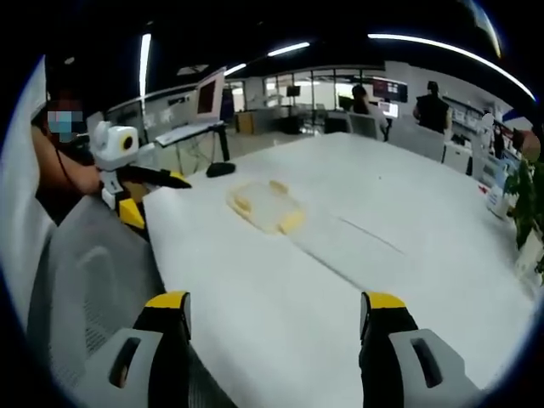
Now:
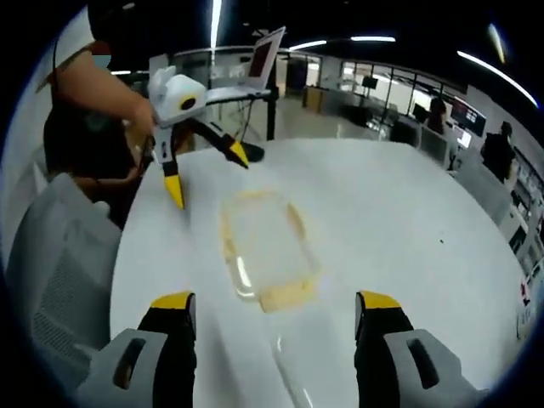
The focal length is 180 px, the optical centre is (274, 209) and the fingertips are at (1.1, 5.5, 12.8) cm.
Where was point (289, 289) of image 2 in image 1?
[291, 219]
